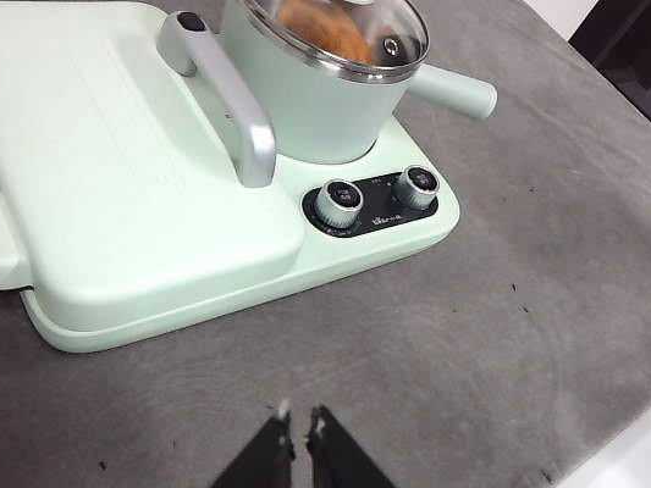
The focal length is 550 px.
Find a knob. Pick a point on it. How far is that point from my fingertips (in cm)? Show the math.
Where the fingertips would meet: pixel (306, 426), depth ≈ 12.3 cm
Knob: pixel (340, 200), depth ≈ 41.3 cm
Forward = object depth - fingertip depth = 41.3 - 12.3 = 29.0 cm
Right of the fingertips ≈ 2.7 cm
Down from the fingertips ≈ -9.9 cm
Straight-line distance = sqrt(forward^2 + right^2 + down^2) = sqrt(29.0^2 + 2.7^2 + (-9.9)^2) = 30.8 cm
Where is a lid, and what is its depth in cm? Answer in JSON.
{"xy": [370, 42], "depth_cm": 41.8}
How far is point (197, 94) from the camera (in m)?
0.39
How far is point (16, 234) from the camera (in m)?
0.29
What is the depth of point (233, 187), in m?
0.35
